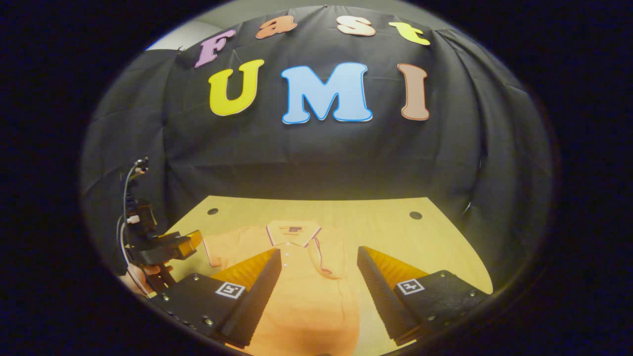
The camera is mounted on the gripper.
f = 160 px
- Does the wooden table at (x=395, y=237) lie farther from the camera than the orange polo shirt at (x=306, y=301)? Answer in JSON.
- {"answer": true}
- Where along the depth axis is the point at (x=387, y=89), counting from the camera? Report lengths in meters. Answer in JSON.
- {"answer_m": 0.491}
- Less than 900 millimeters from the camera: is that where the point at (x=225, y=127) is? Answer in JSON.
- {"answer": true}
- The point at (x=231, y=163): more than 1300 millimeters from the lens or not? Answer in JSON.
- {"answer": false}
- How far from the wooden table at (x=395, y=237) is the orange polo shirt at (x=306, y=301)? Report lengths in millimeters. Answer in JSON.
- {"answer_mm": 329}
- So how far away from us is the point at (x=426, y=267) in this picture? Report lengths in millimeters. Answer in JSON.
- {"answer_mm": 277}
